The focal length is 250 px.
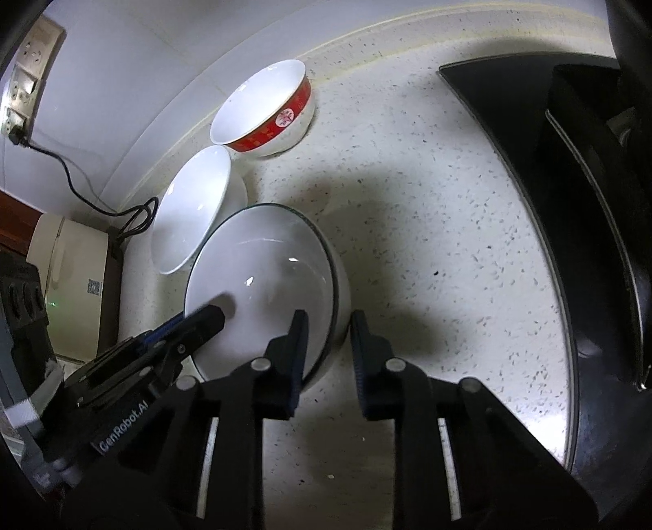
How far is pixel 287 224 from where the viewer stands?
0.14 meters

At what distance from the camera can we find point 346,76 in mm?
219

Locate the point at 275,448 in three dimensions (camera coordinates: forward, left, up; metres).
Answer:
(0.141, 0.039, -0.136)

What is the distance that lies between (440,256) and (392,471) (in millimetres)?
134

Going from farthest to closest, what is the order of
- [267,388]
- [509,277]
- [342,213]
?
[342,213], [509,277], [267,388]

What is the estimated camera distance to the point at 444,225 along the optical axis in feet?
0.46

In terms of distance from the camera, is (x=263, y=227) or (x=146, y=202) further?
(x=146, y=202)

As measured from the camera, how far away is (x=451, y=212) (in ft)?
0.46

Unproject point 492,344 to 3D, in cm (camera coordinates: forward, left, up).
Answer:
(10.9, -8.9, -4.5)

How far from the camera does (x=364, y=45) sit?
20.5 cm

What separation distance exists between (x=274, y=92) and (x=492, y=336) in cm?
29.8

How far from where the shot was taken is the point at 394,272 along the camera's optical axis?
145 millimetres

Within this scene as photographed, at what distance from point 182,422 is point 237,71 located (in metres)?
0.33

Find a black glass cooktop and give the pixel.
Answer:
[571, 228]

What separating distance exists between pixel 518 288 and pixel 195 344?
0.18 m

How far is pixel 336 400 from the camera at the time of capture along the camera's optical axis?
0.14 metres

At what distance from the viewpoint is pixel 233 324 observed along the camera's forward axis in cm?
14.9

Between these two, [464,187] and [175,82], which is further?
[175,82]
